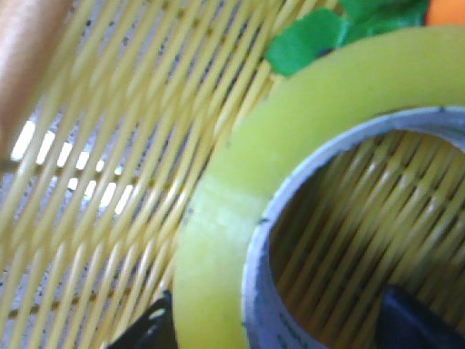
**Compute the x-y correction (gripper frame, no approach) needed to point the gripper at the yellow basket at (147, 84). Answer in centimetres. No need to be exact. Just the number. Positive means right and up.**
-3, 6

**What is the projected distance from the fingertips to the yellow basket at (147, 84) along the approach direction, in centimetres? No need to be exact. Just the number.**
2

